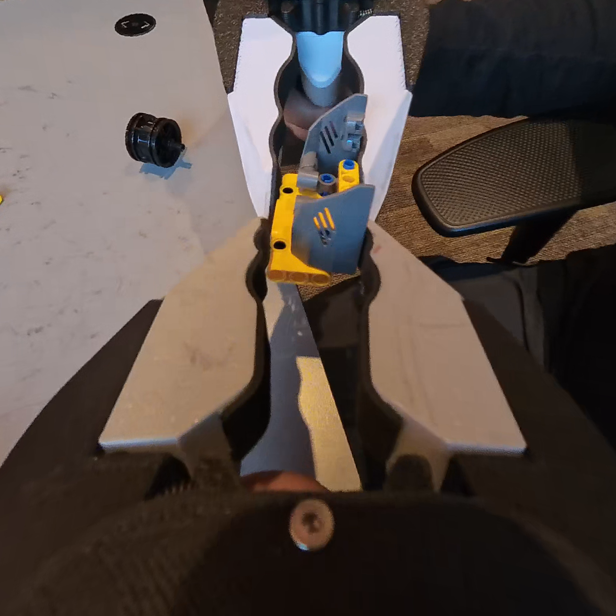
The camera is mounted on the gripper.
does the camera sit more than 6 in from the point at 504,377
no
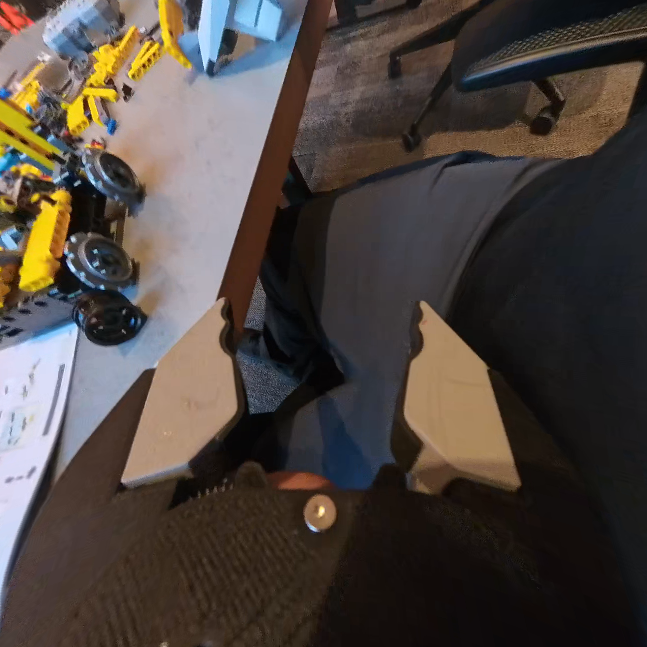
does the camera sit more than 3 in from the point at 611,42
yes
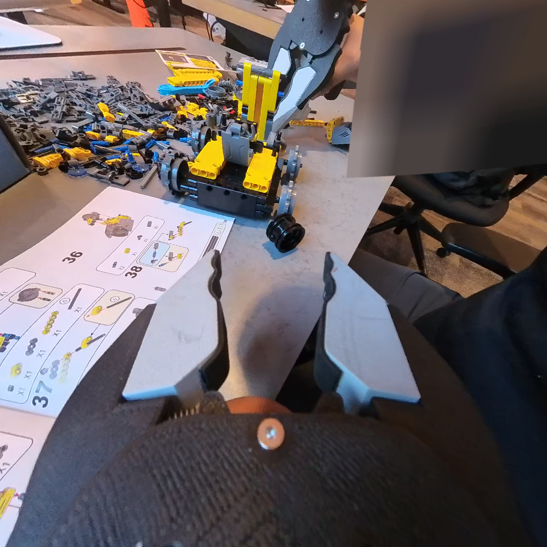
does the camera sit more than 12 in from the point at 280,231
no
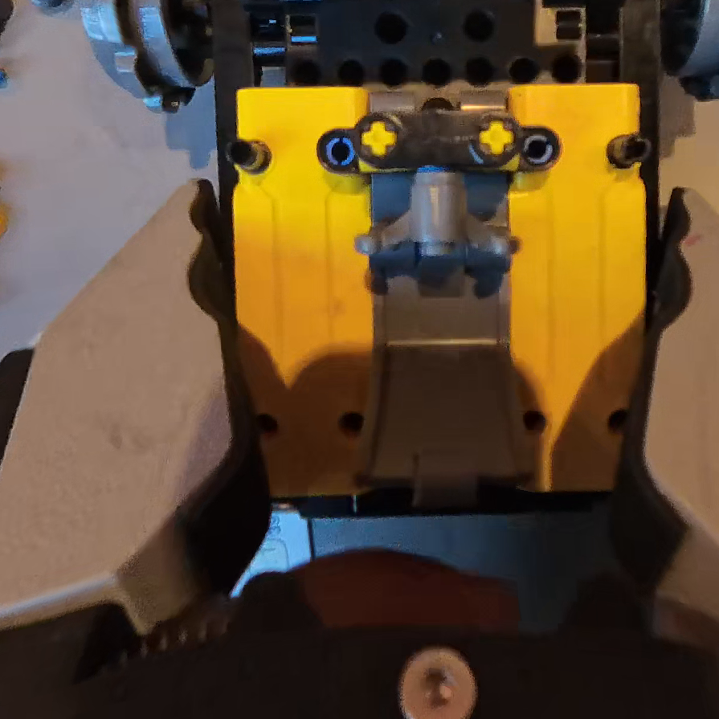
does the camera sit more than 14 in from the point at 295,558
no
